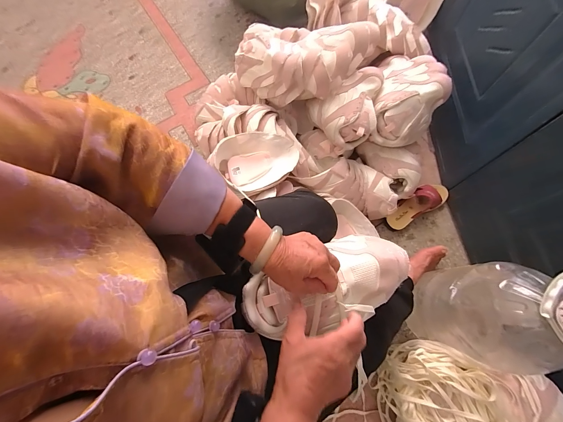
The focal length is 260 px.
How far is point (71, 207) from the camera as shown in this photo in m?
0.187

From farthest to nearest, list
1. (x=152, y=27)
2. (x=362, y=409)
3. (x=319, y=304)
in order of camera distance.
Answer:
(x=152, y=27) > (x=362, y=409) > (x=319, y=304)

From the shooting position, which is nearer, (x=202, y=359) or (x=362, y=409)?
(x=202, y=359)

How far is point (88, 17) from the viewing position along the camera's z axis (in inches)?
46.20

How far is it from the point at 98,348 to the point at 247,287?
0.789 ft

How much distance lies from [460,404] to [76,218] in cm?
70.4

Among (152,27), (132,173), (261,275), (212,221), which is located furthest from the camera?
(152,27)

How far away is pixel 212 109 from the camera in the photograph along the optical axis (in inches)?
34.06

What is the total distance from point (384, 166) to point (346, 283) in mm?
495

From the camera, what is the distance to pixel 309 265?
0.975 feet

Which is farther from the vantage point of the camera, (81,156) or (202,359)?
(202,359)

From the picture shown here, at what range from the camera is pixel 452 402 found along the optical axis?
20.01 inches

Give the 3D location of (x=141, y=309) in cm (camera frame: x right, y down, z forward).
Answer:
(-10.4, 7.3, 19.0)

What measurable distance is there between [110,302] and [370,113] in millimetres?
697

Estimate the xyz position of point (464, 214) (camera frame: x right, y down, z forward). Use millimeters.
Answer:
(531, 11, 746)

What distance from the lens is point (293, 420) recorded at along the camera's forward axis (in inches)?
9.86

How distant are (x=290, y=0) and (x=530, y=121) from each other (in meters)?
0.814

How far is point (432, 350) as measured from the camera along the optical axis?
22.22 inches

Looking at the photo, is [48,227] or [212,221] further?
[212,221]

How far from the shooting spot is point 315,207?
470mm

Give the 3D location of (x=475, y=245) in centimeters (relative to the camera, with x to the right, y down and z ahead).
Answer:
(51.2, 9.0, 67.6)

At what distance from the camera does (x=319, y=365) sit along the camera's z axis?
273 millimetres

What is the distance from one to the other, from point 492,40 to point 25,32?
5.881ft
